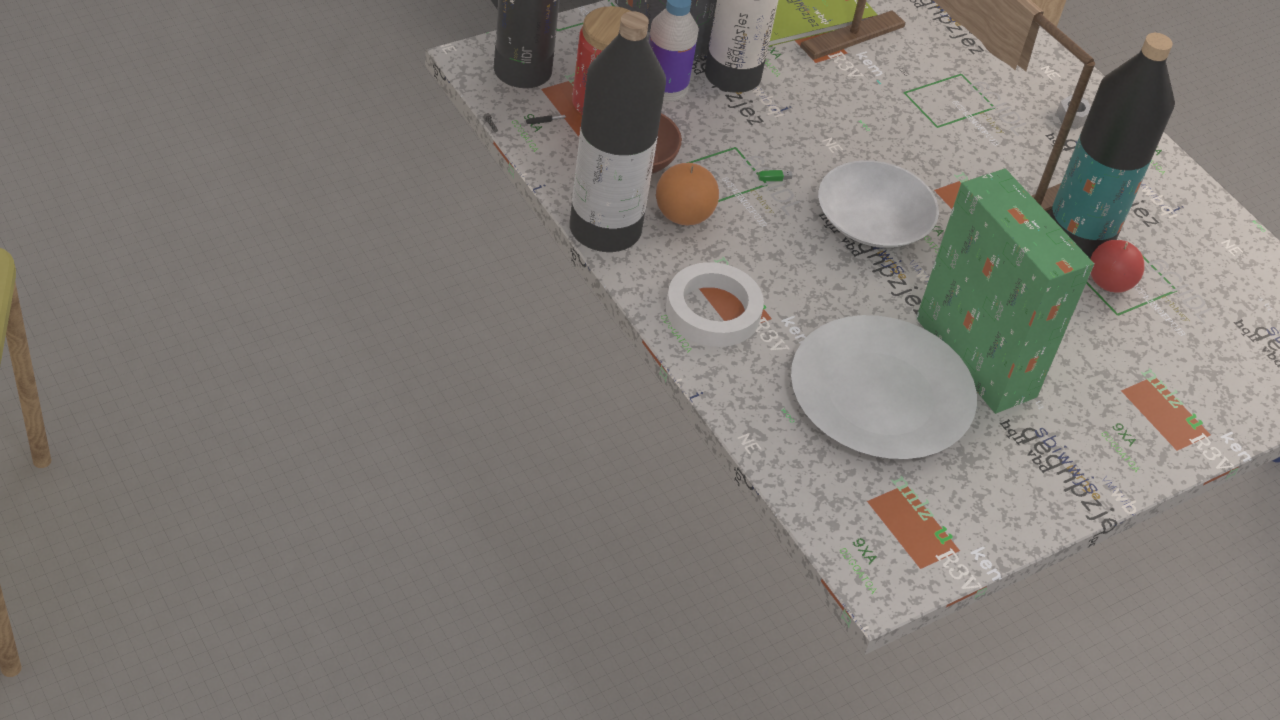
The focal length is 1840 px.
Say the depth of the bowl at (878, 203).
approx. 2.29 metres
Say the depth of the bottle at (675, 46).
approx. 2.31 metres
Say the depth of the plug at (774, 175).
approx. 2.29 metres
